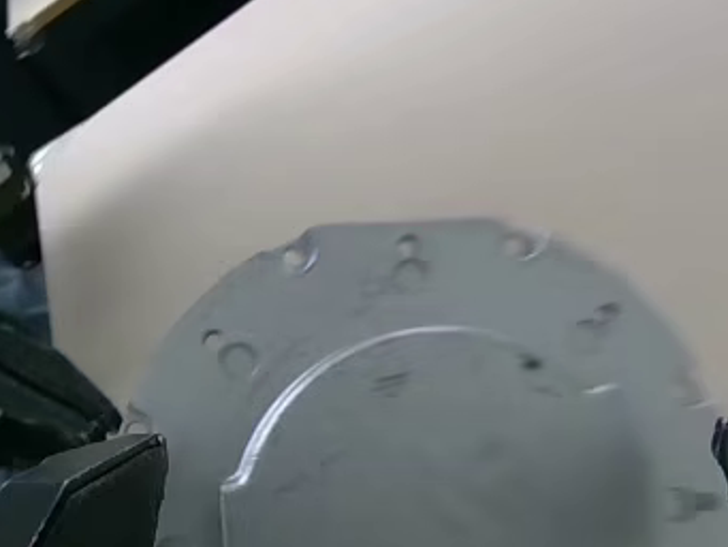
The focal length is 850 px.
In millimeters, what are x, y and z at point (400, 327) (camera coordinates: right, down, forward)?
(5, 7, 112)

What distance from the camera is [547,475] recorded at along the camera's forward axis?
0.10 m

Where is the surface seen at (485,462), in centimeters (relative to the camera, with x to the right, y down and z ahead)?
(1.5, 2.3, 10.2)

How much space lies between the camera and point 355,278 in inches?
4.55

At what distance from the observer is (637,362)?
0.349ft

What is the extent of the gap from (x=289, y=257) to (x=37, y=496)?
2.11 inches

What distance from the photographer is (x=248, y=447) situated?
106 mm

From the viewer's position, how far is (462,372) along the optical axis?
0.11 metres

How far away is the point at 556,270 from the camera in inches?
4.47

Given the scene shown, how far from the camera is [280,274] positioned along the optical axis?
0.384 feet

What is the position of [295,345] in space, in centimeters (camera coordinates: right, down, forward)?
(-0.9, 1.0, 11.2)

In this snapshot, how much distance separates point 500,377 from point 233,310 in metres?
0.04

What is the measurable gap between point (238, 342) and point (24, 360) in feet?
0.23

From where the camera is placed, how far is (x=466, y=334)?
0.11 metres

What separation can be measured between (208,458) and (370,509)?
0.88 inches

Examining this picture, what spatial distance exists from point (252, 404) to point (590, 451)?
4.3cm

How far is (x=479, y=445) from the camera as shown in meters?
0.10

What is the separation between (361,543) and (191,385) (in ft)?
0.10
